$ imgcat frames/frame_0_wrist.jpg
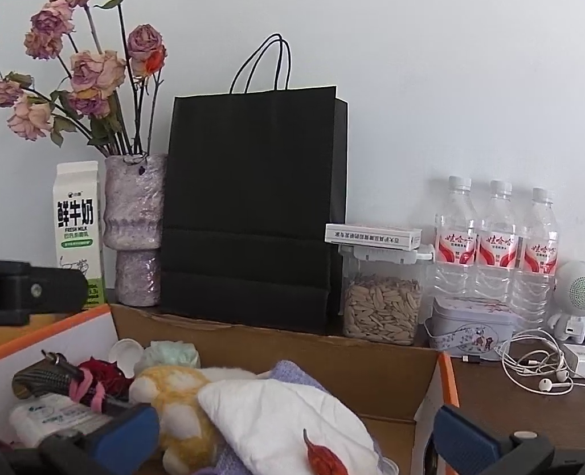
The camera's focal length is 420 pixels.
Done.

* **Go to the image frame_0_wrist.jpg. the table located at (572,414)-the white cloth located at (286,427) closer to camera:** white cloth
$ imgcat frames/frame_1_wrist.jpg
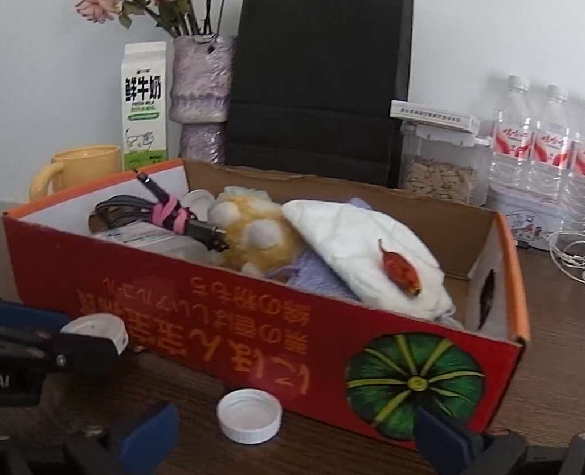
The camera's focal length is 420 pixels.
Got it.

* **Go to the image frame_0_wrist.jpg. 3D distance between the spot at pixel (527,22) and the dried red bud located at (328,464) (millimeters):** 678
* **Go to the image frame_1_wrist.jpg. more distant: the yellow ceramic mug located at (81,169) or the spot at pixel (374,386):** yellow ceramic mug located at (81,169)
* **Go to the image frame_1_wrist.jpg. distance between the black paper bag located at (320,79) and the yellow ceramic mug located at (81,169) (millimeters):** 338
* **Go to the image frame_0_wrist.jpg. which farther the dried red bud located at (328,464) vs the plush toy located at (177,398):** plush toy
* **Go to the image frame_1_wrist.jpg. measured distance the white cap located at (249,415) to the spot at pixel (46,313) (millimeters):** 124
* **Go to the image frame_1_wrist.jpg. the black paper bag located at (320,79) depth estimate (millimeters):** 571
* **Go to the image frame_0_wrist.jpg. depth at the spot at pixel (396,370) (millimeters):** 323
